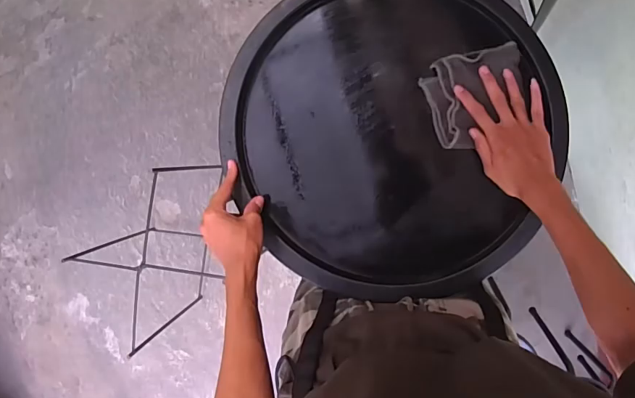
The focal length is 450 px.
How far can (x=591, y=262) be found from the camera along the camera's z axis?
389 mm

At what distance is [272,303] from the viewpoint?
1.409m

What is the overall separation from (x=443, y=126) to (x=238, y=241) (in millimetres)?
298

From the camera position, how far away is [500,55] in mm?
548

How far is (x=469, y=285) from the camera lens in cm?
57.6

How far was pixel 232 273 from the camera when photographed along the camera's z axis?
19.93 inches

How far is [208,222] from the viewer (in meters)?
0.548

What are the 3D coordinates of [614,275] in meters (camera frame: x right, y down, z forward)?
(0.289, 0.064, 0.363)

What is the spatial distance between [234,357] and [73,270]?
142.5 centimetres

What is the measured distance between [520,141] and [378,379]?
0.353 metres

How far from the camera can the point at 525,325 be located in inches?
48.03

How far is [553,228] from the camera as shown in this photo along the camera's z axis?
1.472 ft

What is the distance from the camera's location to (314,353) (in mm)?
499

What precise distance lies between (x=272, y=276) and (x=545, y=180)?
108.1cm

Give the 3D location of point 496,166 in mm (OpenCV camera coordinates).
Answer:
(220, -47, 526)

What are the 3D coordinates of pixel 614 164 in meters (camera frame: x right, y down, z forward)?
(0.730, -0.120, 0.937)

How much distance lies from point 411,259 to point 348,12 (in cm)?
174.4

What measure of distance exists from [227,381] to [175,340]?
123.0 cm
